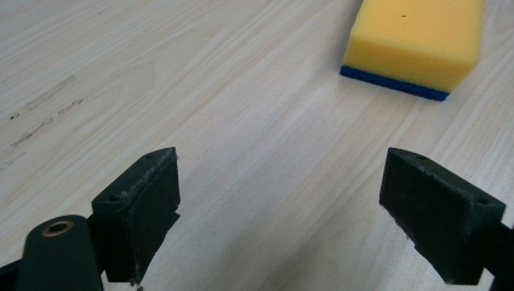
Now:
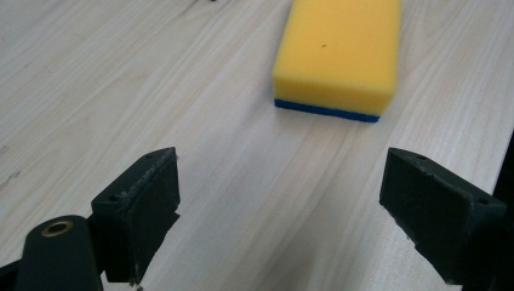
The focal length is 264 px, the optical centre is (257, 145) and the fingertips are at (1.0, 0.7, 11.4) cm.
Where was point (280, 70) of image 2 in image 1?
[359, 31]
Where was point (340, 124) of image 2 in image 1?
[403, 100]
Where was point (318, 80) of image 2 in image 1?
[396, 44]
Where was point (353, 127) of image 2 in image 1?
[417, 105]
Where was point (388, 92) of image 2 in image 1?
[468, 62]
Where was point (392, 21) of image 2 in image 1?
[474, 2]
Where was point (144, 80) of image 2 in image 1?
[212, 37]
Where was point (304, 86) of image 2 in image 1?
[380, 50]
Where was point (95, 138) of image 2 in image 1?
[158, 80]
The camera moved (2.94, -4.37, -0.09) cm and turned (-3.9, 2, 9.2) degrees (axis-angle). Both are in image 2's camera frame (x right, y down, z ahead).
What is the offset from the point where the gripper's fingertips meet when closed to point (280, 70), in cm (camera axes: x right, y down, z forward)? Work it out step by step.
Same point in image 1: (359, 31)
Lens distortion: small
Corrected for the turn = (359, 31) rotated by (3.9, -2, -9.2) degrees = (331, -4)
Shift in y = -4 - 70 = -74 px
Pixels from centre = -4 - 145 = -149 px
Depth = (focal length * move down - pixels from centre * move ahead) / shift = (264 * (-4.37) - (-149) * (-0.09)) / (-74) = (-1153.68 - 13.41) / (-74) = -1167.09 / (-74) = 15.8 cm
Right of the camera = (x - centre x) * depth / focal length = (280 - 257) * 15.8 / 264 = 1.4 cm
Down from the camera = (y - centre y) * depth / focal length = (70 - 145) * 15.8 / 264 = -4.5 cm
Offset = (right, down, depth) - fingertips = (1.4, -4.5, 15.8) - (1.0, 0.7, 11.4) = (0.4, -5.2, 4.4) cm
If I closed now, would that point be between the fingertips? no
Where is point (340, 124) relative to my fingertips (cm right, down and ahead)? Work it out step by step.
Same point in image 1: (403, 100)
Lens distortion: small
Corrected for the turn = (403, 100) rotated by (3.9, -2, -9.2) degrees = (383, 60)
Shift in y = 60 - 124 = -64 px
Pixels from centre = 60 - 145 = -85 px
Depth = (focal length * move down - pixels from centre * move ahead) / shift = (264 * (-4.37) - (-85) * (-0.09)) / (-64) = (-1153.68 - 7.65) / (-64) = -1161.33 / (-64) = 18.1 cm
Right of the camera = (x - centre x) * depth / focal length = (340 - 257) * 18.1 / 264 = 5.7 cm
Down from the camera = (y - centre y) * depth / focal length = (124 - 145) * 18.1 / 264 = -1.4 cm
Offset = (right, down, depth) - fingertips = (5.7, -1.4, 18.1) - (1.0, 0.7, 11.4) = (4.7, -2.1, 6.7) cm
If I closed now, would that point be between the fingertips? no
